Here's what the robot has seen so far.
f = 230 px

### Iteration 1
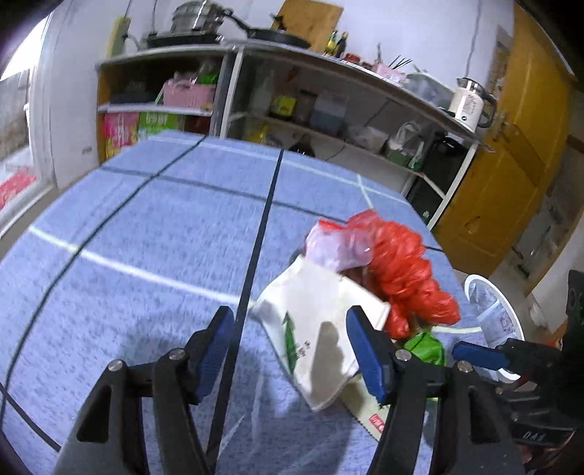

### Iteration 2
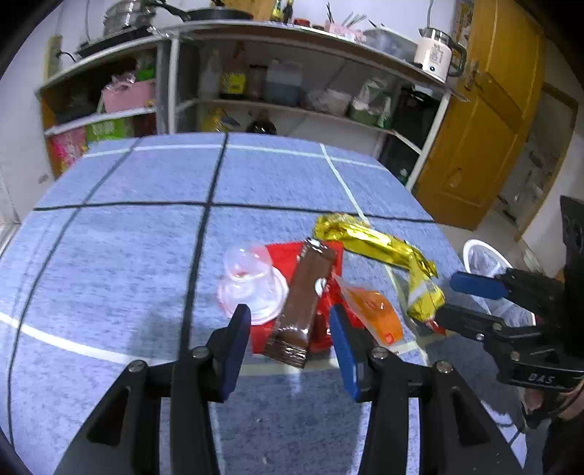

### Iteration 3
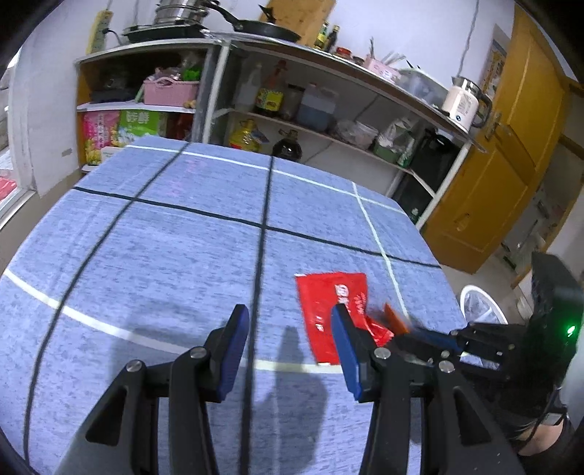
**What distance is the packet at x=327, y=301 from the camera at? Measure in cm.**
19.3

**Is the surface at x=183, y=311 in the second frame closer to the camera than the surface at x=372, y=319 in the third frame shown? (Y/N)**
Y

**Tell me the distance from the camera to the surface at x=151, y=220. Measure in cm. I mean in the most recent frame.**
20.1

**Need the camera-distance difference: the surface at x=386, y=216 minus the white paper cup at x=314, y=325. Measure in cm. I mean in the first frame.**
21.6

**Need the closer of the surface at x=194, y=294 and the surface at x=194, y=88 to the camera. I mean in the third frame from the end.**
surface at x=194, y=294

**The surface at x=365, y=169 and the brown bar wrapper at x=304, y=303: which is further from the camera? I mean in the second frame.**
surface at x=365, y=169

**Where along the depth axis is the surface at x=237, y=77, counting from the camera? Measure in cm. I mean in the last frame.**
77.1

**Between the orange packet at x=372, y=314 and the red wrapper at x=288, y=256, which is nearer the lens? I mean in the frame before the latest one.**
orange packet

